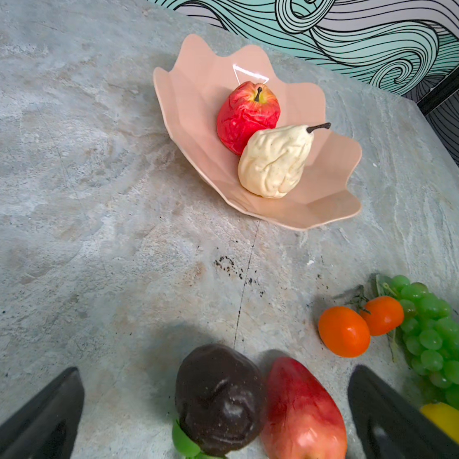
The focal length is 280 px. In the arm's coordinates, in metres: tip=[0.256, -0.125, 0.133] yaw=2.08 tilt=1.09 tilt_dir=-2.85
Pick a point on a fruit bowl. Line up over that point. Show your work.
Fruit bowl: pixel (192, 90)
Where the gripper would land: (142, 397)
Error right in the picture ≈ 0.013 m
Error up in the picture ≈ 0.285 m
Picture right, in the arm's axes = (cos(yaw), sin(yaw)) = (cos(2.08), sin(2.08)) = (-0.487, 0.873)
Picture up, in the arm's axes = (-sin(yaw), cos(yaw)) = (-0.873, -0.487)
Move = error right · picture right + error up · picture up = 0.013 · (-0.487, 0.873) + 0.285 · (-0.873, -0.487) = (-0.255, -0.127) m
New position = tip + move = (0.256, -0.125) + (-0.255, -0.127) = (0.001, -0.252) m
Length of the move = √((-0.255)² + (-0.127)²) = 0.285 m
Lined up before the move (within 0.02 m)? 0.285 ≥ 0.02, so no
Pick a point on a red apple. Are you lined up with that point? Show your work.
Red apple: pixel (250, 109)
Where the gripper would land: (142, 397)
Error right in the picture ≈ 0.068 m
Error up in the picture ≈ 0.240 m
Picture right, in the arm's axes = (cos(yaw), sin(yaw)) = (cos(2.08), sin(2.08)) = (-0.487, 0.873)
Picture up, in the arm's axes = (-sin(yaw), cos(yaw)) = (-0.873, -0.487)
Move = error right · picture right + error up · picture up = 0.068 · (-0.487, 0.873) + 0.240 · (-0.873, -0.487) = (-0.243, -0.058) m
New position = tip + move = (0.256, -0.125) + (-0.243, -0.058) = (0.013, -0.183) m
Length of the move = √((-0.243)² + (-0.058)²) = 0.250 m
Lined up (within 0.02 m)? 0.250 ≥ 0.02, so no
